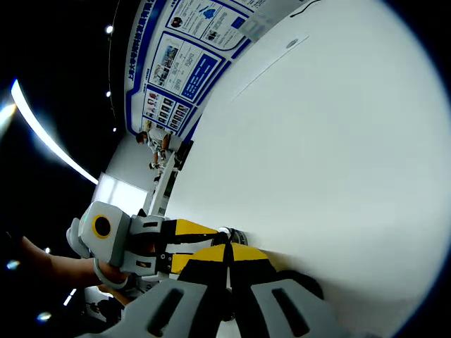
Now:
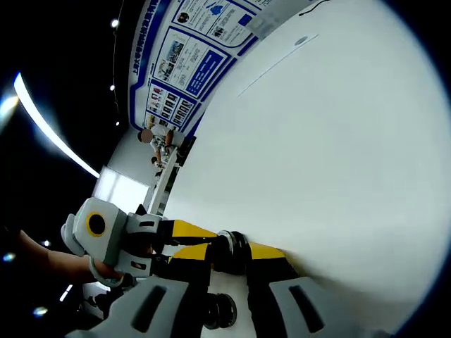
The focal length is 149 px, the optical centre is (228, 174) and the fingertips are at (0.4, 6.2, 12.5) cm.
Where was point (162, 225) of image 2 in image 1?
[165, 225]
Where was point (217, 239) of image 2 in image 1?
[218, 235]
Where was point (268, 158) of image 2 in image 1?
[263, 157]
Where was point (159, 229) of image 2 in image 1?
[163, 229]
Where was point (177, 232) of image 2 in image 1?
[179, 231]
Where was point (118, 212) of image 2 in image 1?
[122, 214]
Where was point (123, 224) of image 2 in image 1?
[127, 225]
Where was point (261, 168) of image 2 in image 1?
[256, 167]
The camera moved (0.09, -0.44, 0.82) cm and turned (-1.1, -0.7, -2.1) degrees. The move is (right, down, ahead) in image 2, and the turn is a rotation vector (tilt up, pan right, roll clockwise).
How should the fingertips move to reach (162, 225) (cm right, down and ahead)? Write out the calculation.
In image 1: (165, 225)
Lens distortion: too large to triangulate
Depth ~ 15.0 cm
Right of the camera ~ -7.4 cm
Down from the camera ~ 5.9 cm
From the fingertips = (right, down, depth) - fingertips = (-7.4, 5.9, 15.0) - (0.4, 6.2, 12.5) = (-7.8, -0.3, 2.5) cm
Is that point where the fingertips would close? no
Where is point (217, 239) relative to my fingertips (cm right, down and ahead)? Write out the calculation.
In image 1: (218, 235)
Lens distortion: small
Corrected for the turn = (218, 235) rotated by (1.1, 0.7, 2.1) degrees = (218, 231)
Shift in y = 231 - 239 = -8 px, too small to triangulate
Depth ~ 13.1 cm
Right of the camera ~ -1.0 cm
Down from the camera ~ 6.1 cm
From the fingertips = (right, down, depth) - fingertips = (-1.0, 6.1, 13.1) - (0.4, 6.2, 12.5) = (-1.4, -0.1, 0.6) cm
Is that point where the fingertips would close? maybe
